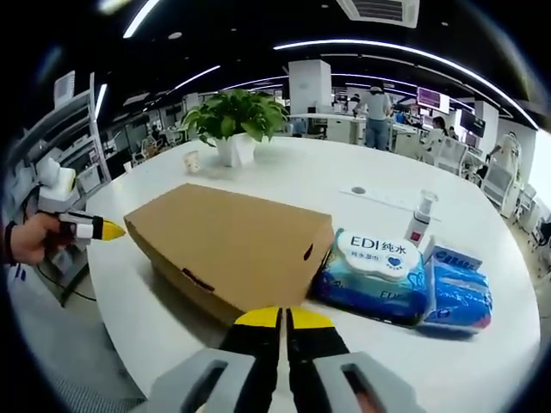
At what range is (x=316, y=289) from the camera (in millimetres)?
212

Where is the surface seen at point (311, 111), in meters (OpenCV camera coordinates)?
(0.788, -3.141, 4.413)

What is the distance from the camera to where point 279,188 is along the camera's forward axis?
1.577ft

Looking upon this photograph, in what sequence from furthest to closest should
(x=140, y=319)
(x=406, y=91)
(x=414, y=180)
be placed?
(x=406, y=91) > (x=414, y=180) > (x=140, y=319)

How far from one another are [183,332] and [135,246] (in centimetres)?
26.8

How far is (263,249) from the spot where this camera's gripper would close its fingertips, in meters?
0.056

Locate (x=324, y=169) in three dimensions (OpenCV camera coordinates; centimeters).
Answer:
(13.7, -17.6, 58.2)

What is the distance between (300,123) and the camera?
365.7 centimetres

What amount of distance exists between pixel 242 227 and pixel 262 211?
0.122 ft

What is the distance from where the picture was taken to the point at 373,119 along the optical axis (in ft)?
6.782

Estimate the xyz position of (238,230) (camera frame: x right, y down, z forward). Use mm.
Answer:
(-48, 8, 188)

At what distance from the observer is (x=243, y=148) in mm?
626

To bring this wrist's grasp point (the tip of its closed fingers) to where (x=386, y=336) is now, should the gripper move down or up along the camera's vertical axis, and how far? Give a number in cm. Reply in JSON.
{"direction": "down", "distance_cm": 8.5}

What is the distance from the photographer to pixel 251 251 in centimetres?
16.2

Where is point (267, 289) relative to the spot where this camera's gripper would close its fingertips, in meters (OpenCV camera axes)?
(-0.023, -0.005, 0.000)

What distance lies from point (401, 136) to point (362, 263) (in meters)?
3.040

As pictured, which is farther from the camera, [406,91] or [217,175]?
[406,91]

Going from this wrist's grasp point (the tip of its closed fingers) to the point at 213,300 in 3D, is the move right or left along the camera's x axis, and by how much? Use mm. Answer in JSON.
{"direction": "left", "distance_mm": 68}

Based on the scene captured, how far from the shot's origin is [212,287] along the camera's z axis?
12.7 centimetres

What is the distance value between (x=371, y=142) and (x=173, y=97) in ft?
20.499

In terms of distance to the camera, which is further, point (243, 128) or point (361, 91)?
point (361, 91)

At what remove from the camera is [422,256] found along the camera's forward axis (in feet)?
0.632

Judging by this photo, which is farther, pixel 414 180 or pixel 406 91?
pixel 406 91

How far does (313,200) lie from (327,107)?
17.174ft

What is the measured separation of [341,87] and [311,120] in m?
2.708

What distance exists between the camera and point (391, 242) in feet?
0.667

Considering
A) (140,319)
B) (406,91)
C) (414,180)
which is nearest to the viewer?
(140,319)
